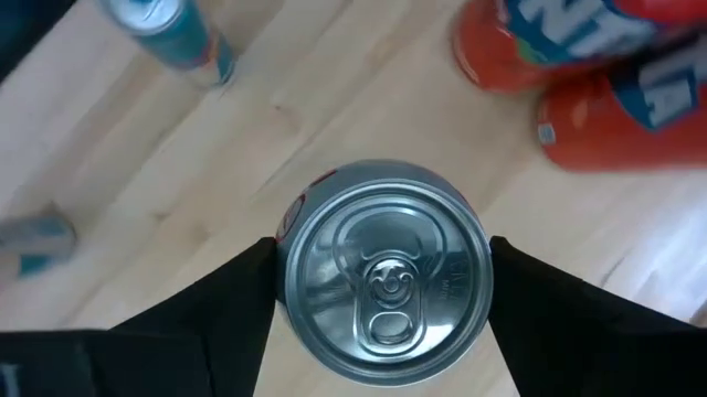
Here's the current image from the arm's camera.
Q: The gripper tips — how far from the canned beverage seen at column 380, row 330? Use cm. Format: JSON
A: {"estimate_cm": 2.4}
